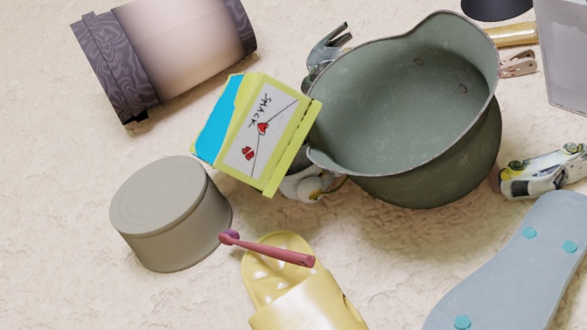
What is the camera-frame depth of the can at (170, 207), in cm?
97.8
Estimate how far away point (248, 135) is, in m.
0.903
